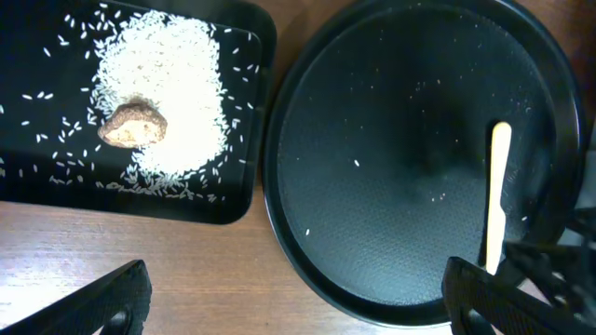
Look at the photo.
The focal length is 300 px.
Sideways, where's the yellow knife at pixel (498, 195) compared to the fingertips? [m] Roughly is fine. Tell me briefly.
Answer: From here, 0.23 meters to the right.
